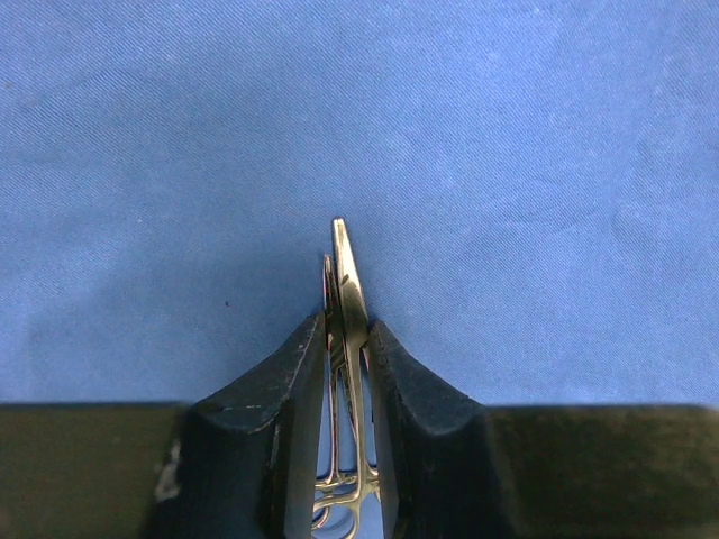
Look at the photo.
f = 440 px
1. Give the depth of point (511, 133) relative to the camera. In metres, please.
0.125 metres
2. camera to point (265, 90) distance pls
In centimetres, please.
11.1 centimetres
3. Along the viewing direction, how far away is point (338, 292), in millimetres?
139 millimetres
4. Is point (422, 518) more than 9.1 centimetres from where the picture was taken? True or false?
false
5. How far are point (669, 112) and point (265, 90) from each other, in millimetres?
117 millimetres
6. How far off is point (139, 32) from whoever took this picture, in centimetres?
10.2 centimetres
